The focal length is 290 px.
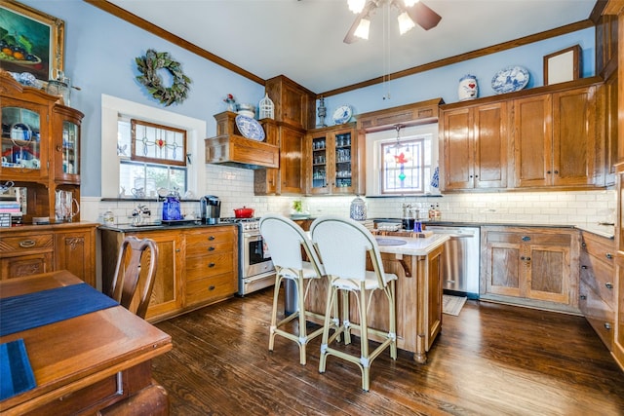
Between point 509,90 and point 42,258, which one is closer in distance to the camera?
point 42,258

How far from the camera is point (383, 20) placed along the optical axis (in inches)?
127

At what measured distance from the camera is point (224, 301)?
352 centimetres

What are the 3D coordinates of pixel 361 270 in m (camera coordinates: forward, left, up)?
(1.80, -0.31, -0.39)

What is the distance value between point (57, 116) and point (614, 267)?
14.7 feet

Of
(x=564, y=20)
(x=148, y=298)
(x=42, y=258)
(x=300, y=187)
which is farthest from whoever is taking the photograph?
(x=300, y=187)

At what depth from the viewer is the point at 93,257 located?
2.54m

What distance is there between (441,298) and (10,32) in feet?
14.3

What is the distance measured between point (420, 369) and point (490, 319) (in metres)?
1.36

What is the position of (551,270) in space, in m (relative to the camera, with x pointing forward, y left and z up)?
(3.08, -2.54, -0.66)

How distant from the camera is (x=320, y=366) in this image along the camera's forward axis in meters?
2.00

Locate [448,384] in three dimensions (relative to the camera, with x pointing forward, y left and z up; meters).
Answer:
(1.85, -0.88, -1.13)

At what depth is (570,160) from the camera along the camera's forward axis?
10.4ft

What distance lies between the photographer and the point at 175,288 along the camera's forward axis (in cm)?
300

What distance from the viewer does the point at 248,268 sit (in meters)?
3.70

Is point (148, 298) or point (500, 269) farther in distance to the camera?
point (500, 269)

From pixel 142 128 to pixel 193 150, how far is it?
25.2 inches

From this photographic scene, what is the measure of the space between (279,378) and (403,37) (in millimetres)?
3856

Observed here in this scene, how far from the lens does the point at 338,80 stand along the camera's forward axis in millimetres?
4801

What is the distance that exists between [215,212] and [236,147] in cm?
90

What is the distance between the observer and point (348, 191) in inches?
186

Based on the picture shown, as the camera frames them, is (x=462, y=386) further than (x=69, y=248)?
No

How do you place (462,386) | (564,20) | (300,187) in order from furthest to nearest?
(300,187) → (564,20) → (462,386)
